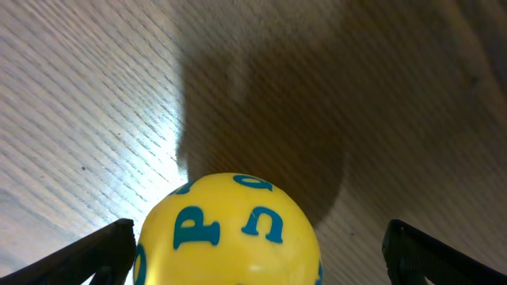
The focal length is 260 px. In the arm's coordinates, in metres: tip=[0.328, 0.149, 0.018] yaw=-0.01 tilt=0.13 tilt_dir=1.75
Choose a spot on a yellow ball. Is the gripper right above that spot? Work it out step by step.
Yellow ball: at (227, 234)
Spot straight below the gripper: (256, 192)
Gap right in the image ≈ -0.006 m
Gap up in the image ≈ 0.015 m, after correcting for the viewing angle (in raw pixels, the point is below the landing spot)
Image right, in the arm's axes = (cos(yaw), sin(yaw)) = (cos(-0.01), sin(-0.01)) = (1.000, -0.010)
Image up, in the arm's axes = (-sin(yaw), cos(yaw)) = (0.010, 1.000)
Move = gap right × image right + gap up × image up = -0.006 × (1.000, -0.010) + 0.015 × (0.010, 1.000) = (-0.006, 0.015) m
Goal = tip + move = (0.328, 0.149) + (-0.006, 0.015) = (0.322, 0.164) m
Length of the move = √((-0.006)² + 0.015²) = 0.016 m
Lined up (within 0.02 m)? 0.016 < 0.02, so yes
